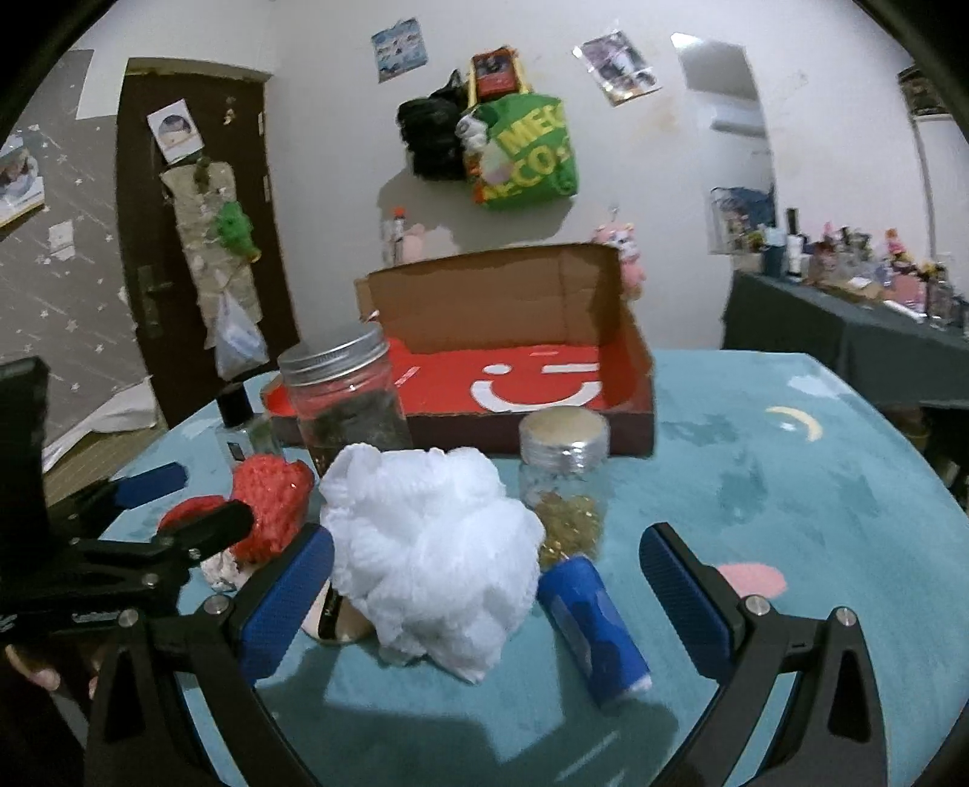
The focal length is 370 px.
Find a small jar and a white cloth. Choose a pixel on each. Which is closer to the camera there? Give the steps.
Small jar: pixel (563, 474), depth ≈ 15.4 cm
White cloth: pixel (435, 553), depth ≈ 11.4 cm
Compare the depths: 11.4 < 15.4
Closer: white cloth
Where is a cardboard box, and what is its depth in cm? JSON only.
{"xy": [550, 301], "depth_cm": 46.7}
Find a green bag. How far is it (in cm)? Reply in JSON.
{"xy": [530, 146], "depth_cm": 86.7}
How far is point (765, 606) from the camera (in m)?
0.058
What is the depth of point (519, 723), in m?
0.113
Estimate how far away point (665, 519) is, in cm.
20.2
